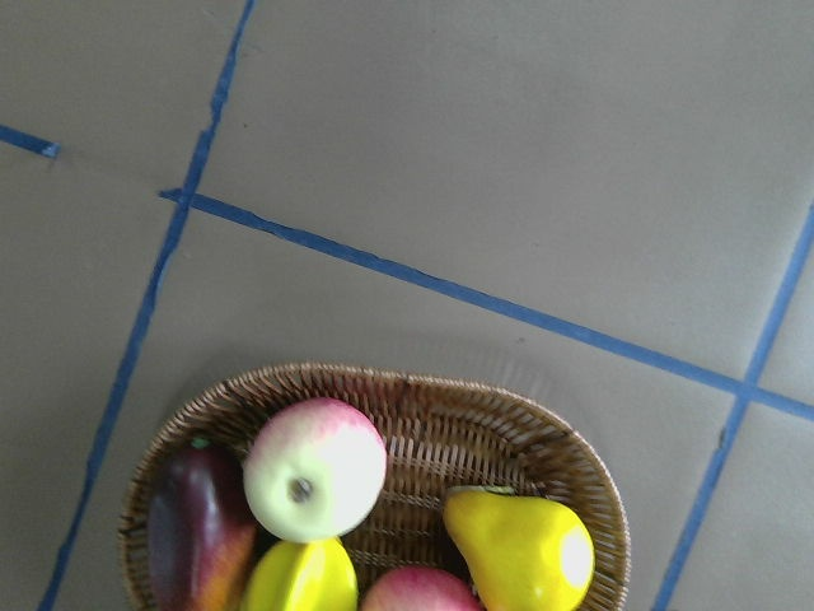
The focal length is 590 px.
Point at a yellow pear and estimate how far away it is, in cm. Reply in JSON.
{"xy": [527, 547], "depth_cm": 33.3}
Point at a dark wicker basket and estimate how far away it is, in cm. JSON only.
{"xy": [450, 432], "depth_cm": 39.4}
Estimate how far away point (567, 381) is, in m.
0.401
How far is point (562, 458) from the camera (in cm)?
37.3
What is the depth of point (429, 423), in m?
0.389
